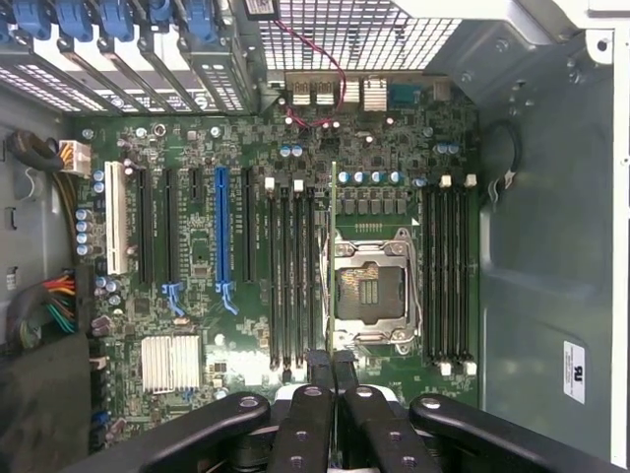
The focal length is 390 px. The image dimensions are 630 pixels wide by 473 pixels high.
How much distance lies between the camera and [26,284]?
25.7 centimetres

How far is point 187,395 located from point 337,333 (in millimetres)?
130

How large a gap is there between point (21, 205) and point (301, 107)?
20.9 centimetres

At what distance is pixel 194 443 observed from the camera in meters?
0.083

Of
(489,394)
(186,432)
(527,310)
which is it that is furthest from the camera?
(489,394)

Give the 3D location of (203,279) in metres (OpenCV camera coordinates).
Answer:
(-0.089, 0.031, 0.310)

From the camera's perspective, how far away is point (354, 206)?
0.310 metres

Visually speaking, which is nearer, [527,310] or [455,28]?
[455,28]

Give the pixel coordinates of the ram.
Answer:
(334, 256)

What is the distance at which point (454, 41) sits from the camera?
229 mm

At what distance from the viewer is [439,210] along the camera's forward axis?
12.30 inches

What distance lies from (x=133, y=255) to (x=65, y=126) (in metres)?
0.112

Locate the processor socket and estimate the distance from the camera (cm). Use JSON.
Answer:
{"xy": [369, 296], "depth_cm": 31.2}

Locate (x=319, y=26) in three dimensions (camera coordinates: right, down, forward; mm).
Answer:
(3, -118, 212)

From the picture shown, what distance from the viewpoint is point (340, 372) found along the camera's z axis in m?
0.132

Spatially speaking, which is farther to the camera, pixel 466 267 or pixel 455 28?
pixel 466 267

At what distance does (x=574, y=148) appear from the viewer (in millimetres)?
202

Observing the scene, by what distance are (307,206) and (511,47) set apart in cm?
17.0

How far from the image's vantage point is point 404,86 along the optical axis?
29.8 cm
